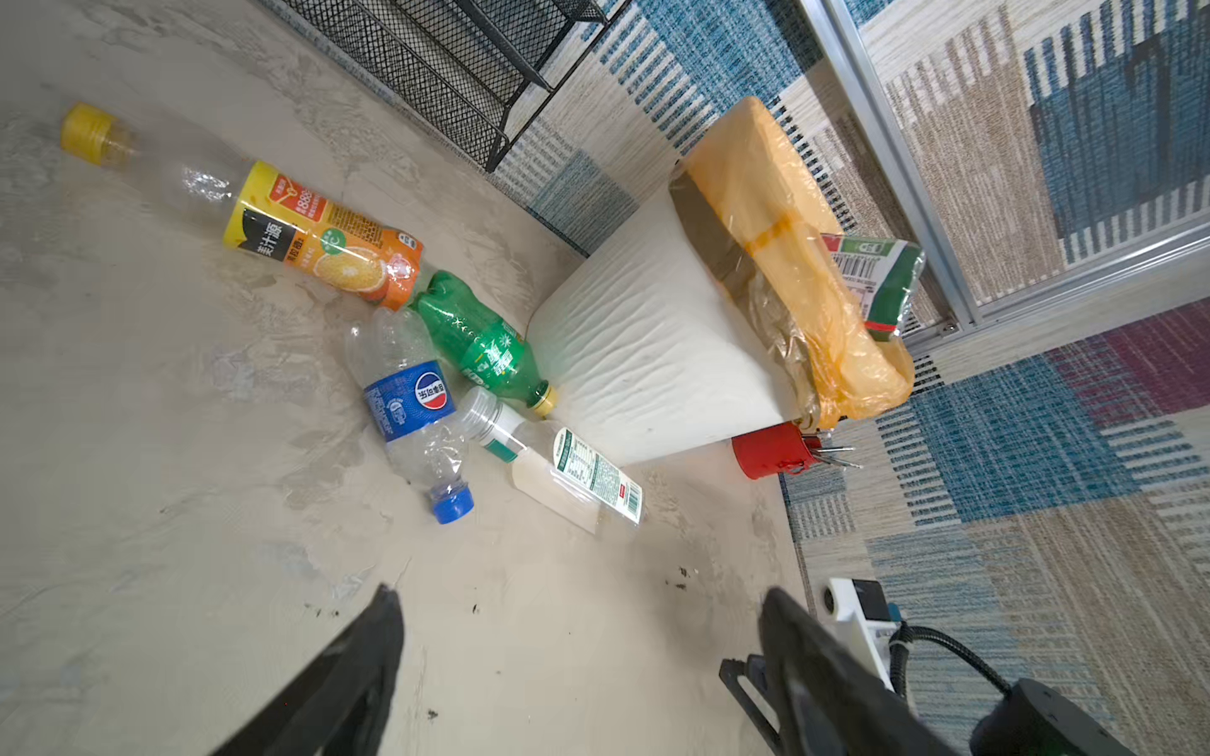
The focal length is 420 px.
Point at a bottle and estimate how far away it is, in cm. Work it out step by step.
Location: (388, 348)
Opposite edges: (373, 315), (460, 516)
Apparent span = √((460 - 373)² + (516 - 315)²) = 219 px
Physical span ≈ 15.4 cm
Distance = focal length · physical span / apparent span = 420 · 15.4 / 219 = 29.5 cm
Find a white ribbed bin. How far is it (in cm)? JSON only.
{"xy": [662, 371], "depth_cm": 35.9}
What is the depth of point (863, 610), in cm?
35.2
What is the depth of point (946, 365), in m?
0.757
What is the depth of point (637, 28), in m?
0.455
